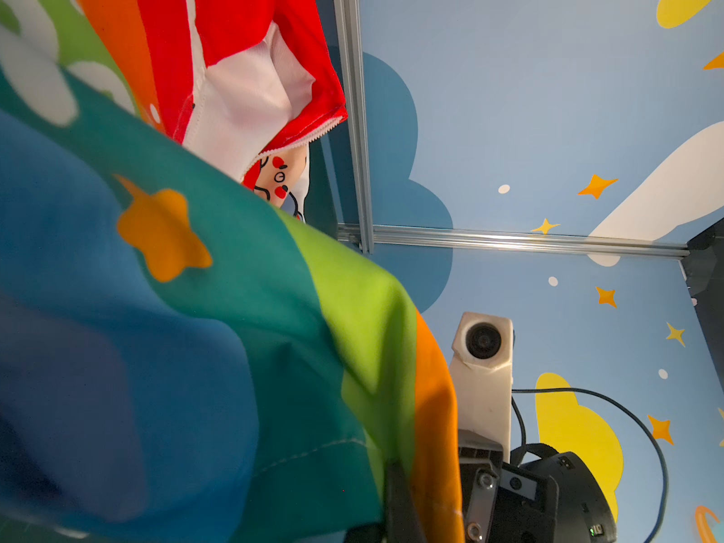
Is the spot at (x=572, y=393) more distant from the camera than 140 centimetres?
No.
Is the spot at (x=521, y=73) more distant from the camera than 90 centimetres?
No.
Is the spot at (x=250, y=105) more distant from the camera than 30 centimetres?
No.
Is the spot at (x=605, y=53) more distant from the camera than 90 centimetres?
No.
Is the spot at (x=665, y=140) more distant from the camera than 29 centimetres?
Yes.
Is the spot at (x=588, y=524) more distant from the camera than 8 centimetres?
Yes.
